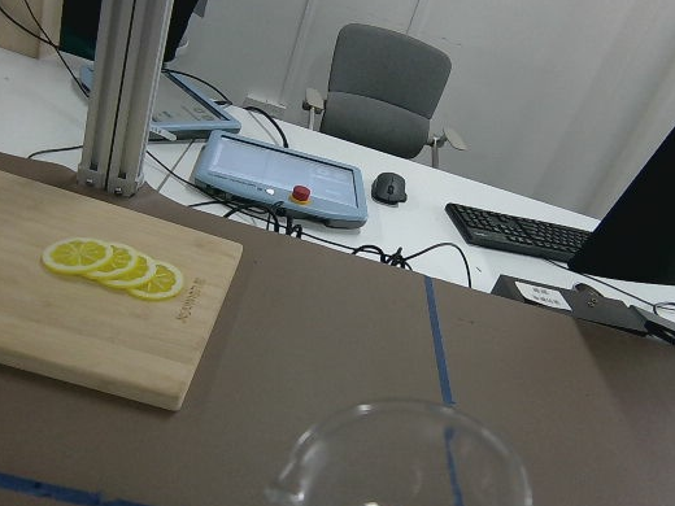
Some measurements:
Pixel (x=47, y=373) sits 46 cm from the camera.
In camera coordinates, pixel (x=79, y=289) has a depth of 53 cm.
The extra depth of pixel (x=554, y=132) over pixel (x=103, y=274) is 213 cm.
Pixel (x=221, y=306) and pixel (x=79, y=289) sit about 13 cm from each other.
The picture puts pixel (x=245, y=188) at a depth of 98 cm.
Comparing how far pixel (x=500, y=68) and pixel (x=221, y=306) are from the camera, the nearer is pixel (x=221, y=306).
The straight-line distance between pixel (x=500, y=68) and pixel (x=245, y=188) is 189 cm.
